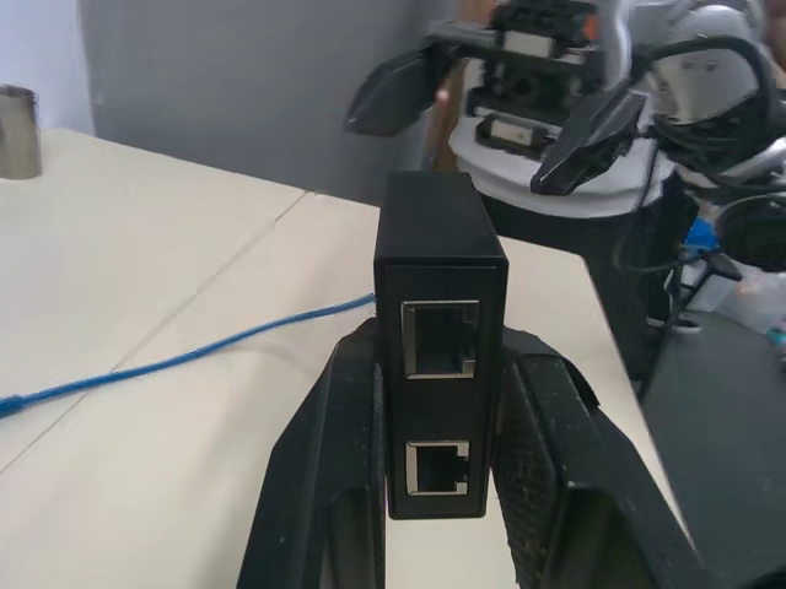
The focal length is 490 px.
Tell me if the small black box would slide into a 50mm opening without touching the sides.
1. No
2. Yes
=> 2.
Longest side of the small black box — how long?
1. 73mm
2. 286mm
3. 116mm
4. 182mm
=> 1.
